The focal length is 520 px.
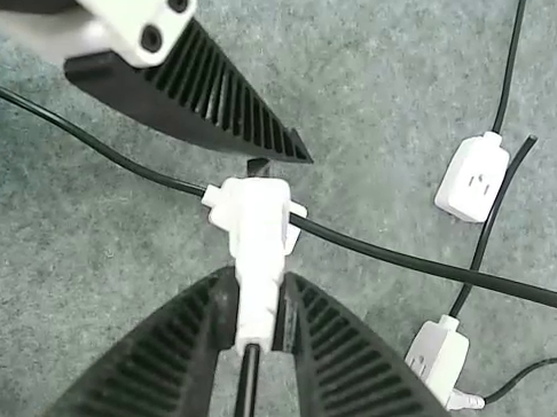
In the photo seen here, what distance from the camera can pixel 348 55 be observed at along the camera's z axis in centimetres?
31.7

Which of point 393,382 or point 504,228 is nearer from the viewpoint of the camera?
point 393,382

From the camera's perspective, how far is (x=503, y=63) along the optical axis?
0.347 metres

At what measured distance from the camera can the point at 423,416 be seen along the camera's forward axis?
8.4 cm

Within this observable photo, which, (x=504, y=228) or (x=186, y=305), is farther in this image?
(x=504, y=228)

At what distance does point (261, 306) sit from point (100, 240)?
0.595 ft

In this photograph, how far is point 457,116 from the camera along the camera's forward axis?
33.8 centimetres

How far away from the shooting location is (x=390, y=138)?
0.325 metres

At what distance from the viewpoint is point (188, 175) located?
0.292 meters

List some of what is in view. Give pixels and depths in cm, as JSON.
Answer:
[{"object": "grey carpet", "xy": [374, 44], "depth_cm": 32.1}, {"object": "outlet socket", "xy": [219, 212], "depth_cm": 27.9}]

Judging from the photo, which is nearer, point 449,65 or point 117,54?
point 117,54

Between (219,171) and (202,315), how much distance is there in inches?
7.47

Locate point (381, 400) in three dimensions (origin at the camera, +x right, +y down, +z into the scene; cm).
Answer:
(1.8, 3.3, 8.9)

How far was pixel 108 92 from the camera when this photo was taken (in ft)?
0.364

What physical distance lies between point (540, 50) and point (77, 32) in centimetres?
34.4

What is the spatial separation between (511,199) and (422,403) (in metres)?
0.297

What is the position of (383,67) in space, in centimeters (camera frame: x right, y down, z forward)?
(6.6, -8.9, 32.3)

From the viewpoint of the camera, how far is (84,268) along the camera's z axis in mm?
279
